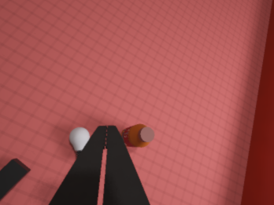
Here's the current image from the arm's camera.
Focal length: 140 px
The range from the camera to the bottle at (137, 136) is 28.3 centimeters.
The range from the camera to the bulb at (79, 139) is 28.1 centimeters.
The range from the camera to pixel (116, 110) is 37.9 centimeters.
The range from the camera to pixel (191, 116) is 46.9 centimeters.
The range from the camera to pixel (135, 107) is 40.3 centimeters.
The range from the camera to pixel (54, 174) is 27.8 centimeters.
